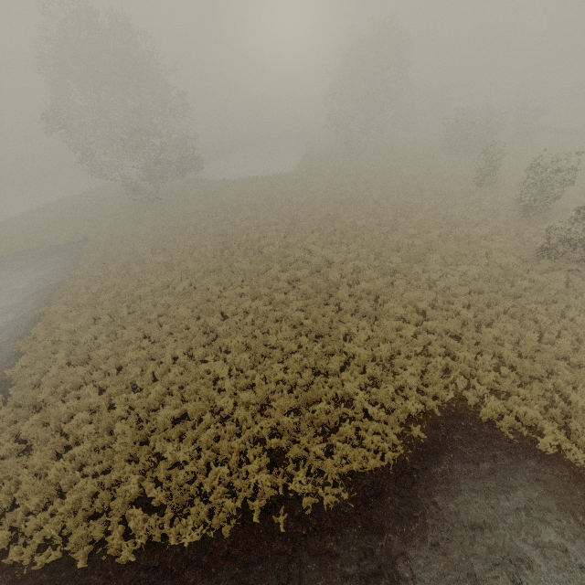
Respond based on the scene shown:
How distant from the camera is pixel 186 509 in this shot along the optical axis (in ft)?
26.5

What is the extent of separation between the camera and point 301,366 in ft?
37.4

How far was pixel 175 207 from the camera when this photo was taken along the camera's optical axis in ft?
104

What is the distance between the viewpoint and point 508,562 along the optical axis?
649 centimetres

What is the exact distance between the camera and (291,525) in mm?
7512

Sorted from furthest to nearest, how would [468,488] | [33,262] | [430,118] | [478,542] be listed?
[430,118], [33,262], [468,488], [478,542]

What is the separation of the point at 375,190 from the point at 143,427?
26305 mm

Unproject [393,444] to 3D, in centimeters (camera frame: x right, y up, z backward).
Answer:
(303, -456, -877)

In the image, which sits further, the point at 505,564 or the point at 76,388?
the point at 76,388

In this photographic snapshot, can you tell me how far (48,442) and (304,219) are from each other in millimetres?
20442

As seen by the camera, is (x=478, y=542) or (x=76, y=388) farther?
(x=76, y=388)

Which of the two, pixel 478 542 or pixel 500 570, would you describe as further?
pixel 478 542

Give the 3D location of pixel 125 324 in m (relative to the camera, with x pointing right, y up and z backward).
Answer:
(-8.65, -1.63, -15.16)

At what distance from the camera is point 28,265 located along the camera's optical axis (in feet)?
82.2

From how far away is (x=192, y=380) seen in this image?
38.5 feet

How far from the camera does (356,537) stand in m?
7.15

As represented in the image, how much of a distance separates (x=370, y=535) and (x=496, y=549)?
2.79m

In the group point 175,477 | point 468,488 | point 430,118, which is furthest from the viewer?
point 430,118

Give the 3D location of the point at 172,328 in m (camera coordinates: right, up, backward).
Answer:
(-5.80, -1.74, -14.12)
